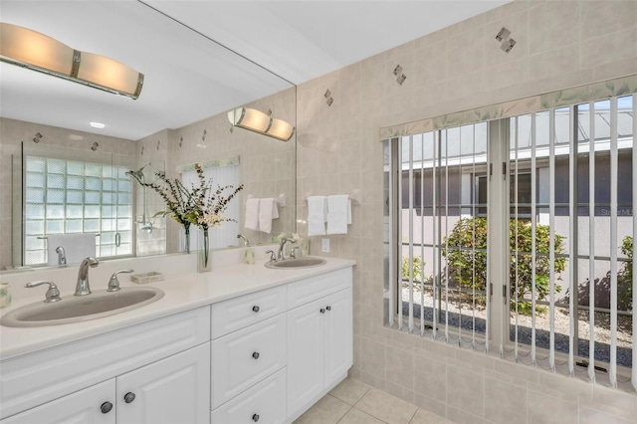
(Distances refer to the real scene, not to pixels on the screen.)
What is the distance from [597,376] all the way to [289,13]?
102 inches

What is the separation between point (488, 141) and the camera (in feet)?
5.71

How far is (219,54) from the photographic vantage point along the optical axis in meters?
2.03

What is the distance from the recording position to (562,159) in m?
1.50

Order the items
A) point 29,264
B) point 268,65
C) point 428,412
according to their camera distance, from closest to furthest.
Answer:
point 29,264
point 428,412
point 268,65

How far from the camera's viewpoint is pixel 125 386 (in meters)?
1.03

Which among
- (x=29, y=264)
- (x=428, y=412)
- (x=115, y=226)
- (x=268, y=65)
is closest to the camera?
(x=29, y=264)

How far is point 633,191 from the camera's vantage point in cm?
133

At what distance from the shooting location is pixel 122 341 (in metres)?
1.02

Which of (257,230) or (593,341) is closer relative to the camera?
(593,341)

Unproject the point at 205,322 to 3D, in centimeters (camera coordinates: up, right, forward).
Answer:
(-49, -50, 127)

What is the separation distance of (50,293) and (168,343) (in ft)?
1.74

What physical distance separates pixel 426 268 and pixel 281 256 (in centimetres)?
109

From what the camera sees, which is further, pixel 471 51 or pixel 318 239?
pixel 318 239

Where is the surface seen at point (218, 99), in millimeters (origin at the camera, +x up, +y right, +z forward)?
(816, -722, 2092)

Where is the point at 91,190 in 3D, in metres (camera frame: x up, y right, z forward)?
(0.11, -1.14, 1.46)

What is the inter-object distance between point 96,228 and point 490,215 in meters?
2.18

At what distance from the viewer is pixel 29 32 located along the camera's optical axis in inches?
49.3

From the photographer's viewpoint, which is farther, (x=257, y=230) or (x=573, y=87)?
(x=257, y=230)

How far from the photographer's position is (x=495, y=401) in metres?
1.69

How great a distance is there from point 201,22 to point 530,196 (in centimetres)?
221

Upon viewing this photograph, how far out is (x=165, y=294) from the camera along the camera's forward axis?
52.4 inches

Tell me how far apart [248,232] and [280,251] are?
11.8 inches
